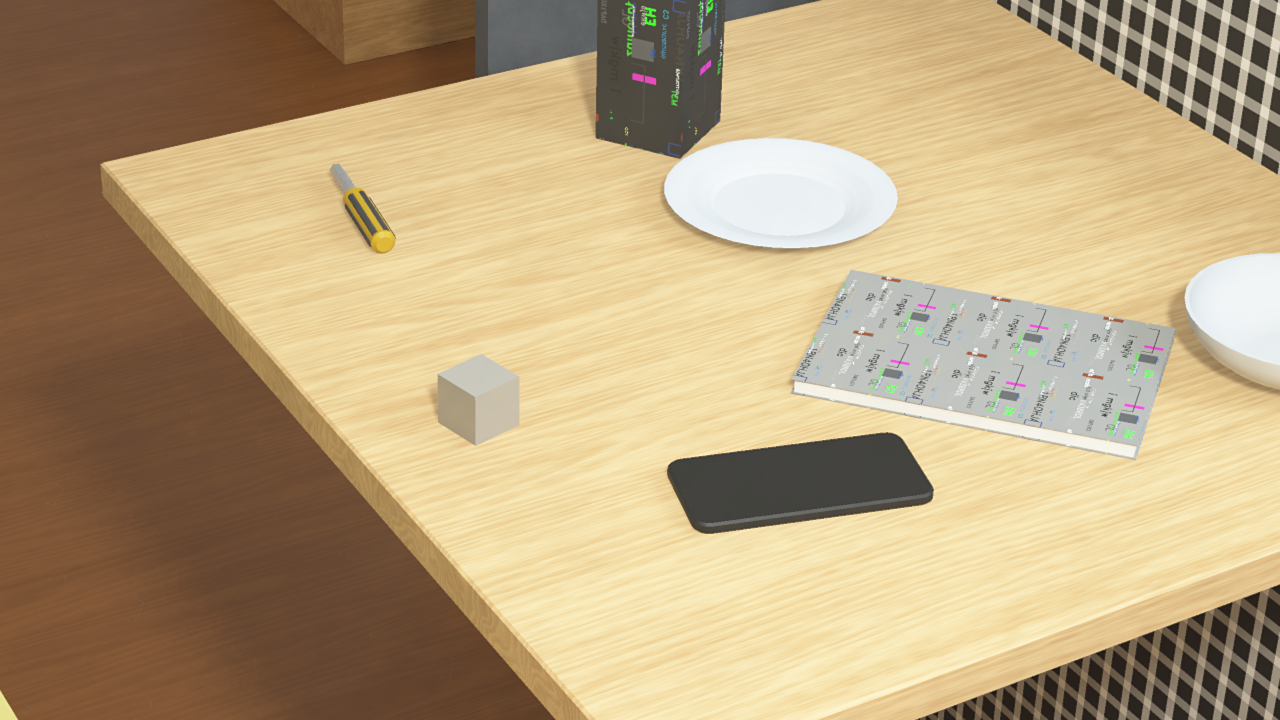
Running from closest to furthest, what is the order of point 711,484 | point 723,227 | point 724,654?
point 724,654 < point 711,484 < point 723,227

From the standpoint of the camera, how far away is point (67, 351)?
3.546m

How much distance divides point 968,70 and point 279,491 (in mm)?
1368

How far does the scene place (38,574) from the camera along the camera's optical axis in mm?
3129

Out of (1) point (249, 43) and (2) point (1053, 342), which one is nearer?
(2) point (1053, 342)

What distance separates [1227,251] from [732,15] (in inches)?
58.44

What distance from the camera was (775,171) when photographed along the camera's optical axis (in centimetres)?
200.6

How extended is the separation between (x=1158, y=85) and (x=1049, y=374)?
0.451 meters

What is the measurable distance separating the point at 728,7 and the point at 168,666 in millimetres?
1046

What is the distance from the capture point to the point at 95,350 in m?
3.550

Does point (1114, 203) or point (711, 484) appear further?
point (1114, 203)

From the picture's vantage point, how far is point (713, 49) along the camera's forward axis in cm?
203.4

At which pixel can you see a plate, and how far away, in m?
(780, 193), 1.978 m

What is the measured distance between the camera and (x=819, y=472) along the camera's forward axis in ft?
5.452

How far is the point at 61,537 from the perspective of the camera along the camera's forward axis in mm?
3192

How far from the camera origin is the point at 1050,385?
68.84 inches

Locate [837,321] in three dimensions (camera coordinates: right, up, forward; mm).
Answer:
(131, 26, 1811)

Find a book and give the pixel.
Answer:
[988,363]

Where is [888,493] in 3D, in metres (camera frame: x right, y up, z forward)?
(0.150, -0.080, 1.644)
